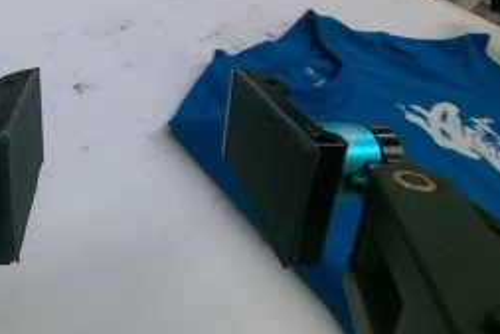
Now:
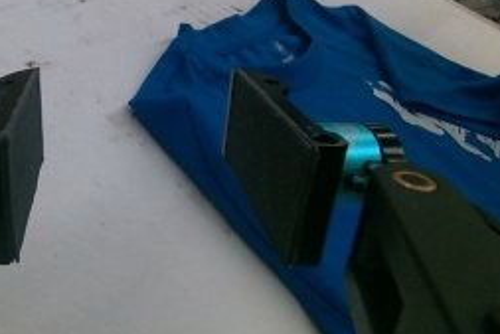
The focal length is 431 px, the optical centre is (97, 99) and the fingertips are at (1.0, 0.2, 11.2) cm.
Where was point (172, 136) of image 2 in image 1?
[208, 154]
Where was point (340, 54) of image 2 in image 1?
[372, 78]
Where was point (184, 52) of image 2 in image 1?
[219, 76]
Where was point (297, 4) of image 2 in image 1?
[328, 30]
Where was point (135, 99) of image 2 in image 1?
[174, 119]
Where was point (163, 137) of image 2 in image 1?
[199, 155]
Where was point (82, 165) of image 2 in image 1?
[125, 179]
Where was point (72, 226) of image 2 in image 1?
[117, 233]
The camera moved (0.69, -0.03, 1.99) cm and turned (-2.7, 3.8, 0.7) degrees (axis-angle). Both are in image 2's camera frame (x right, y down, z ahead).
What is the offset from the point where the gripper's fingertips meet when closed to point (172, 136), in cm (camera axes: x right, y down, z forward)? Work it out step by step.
In image 1: (208, 154)
Lens distortion: small
Corrected for the turn = (208, 154) rotated by (2.7, -3.8, -0.7) degrees = (178, 132)
Disparity in x = 178 − 172 = 6 px, too small to triangulate
Depth by eye ≈ 19.5 cm
Right of the camera = (x − centre x) × depth ÷ focal length = (172 − 97) × 19.5 ÷ 431 = 3.4 cm
Down from the camera = (y − centre y) × depth ÷ focal length = (136 − 99) × 19.5 ÷ 431 = 1.7 cm
Offset = (right, down, depth) − fingertips = (3.4, 1.7, 19.5) − (1.0, 0.2, 11.2) = (2.4, 1.5, 8.3) cm
Would closing now pinch that exact spot? no
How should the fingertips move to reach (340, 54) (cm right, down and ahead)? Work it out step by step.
In image 1: (372, 78)
Lens distortion: small
Corrected for the turn = (372, 78) rotated by (2.7, -3.8, -0.7) degrees = (334, 56)
Disparity in x = 334 − 340 = -6 px, too small to triangulate
Depth by eye ≈ 30.8 cm
Right of the camera ≈ 17.6 cm
Down from the camera ≈ -3.2 cm
Offset = (right, down, depth) − fingertips = (17.6, -3.2, 30.8) − (1.0, 0.2, 11.2) = (16.6, -3.4, 19.6) cm
Would closing now pinch that exact spot? no
